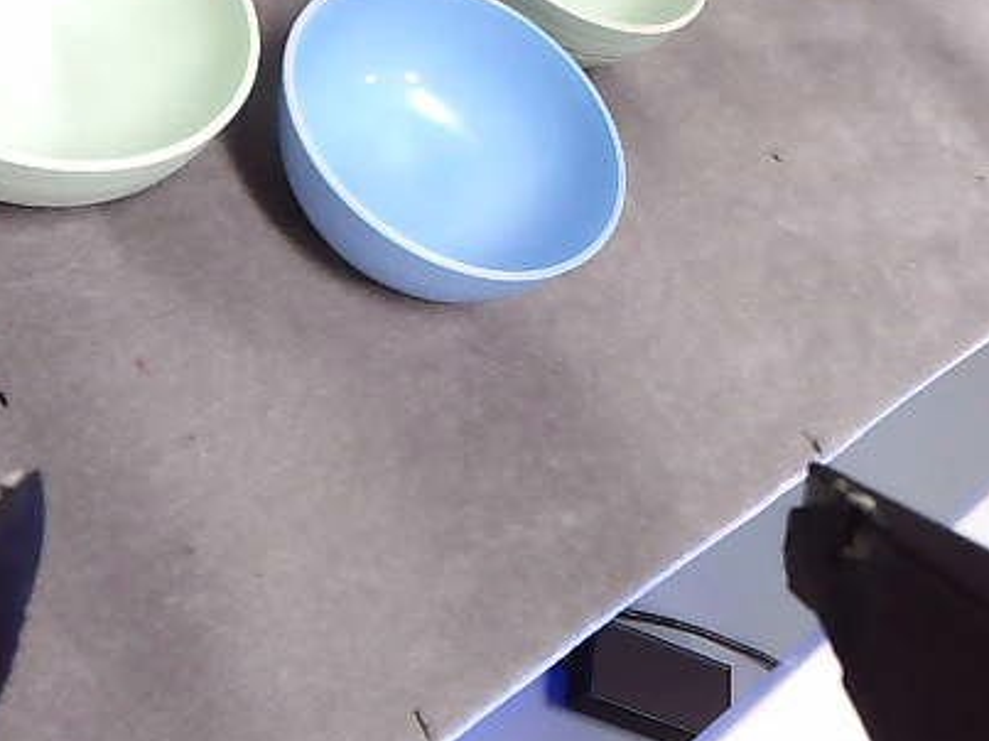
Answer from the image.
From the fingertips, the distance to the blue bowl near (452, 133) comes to 0.343 m.
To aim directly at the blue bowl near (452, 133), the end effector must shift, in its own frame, down.
